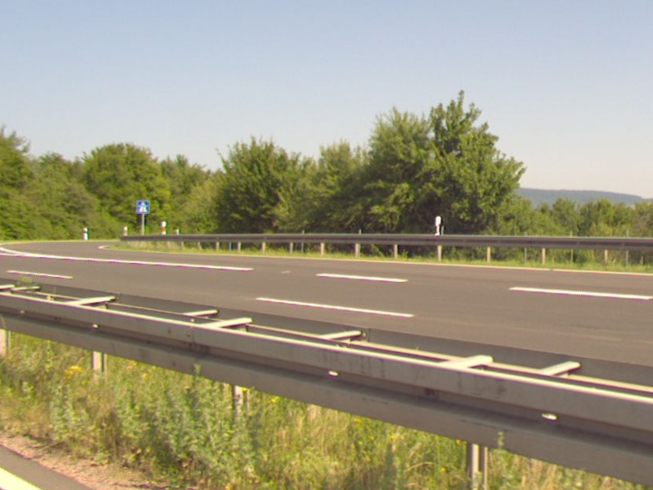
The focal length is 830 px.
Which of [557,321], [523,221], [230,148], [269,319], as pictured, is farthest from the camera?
[230,148]

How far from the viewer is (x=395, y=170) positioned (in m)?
31.7

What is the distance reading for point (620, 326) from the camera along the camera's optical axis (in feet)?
34.5

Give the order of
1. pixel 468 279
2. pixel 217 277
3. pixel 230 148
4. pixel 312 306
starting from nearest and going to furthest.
pixel 312 306, pixel 468 279, pixel 217 277, pixel 230 148

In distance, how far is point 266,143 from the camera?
43.0 meters

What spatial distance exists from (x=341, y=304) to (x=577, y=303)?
157 inches

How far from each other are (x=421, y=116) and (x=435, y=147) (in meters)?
1.37

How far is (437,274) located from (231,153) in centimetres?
2948

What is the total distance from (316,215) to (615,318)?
82.5 feet

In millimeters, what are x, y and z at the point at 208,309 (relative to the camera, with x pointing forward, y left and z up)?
(14631, 1889, -1026)

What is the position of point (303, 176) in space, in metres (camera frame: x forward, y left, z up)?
(43.17, 1.06, 3.39)

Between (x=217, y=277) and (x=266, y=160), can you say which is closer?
(x=217, y=277)

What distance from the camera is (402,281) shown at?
17668mm

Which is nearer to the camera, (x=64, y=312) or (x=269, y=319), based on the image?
(x=64, y=312)

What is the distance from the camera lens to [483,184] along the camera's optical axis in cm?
2845

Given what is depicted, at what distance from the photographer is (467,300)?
1404 cm

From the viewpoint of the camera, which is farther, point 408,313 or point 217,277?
point 217,277

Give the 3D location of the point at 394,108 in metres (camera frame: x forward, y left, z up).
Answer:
(31.66, -2.61, 5.07)

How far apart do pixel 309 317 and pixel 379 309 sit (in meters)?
1.14

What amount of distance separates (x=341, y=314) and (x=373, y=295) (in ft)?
8.98

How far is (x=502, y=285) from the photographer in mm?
15922

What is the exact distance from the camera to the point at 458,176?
2876cm

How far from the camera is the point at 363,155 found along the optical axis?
3740 centimetres
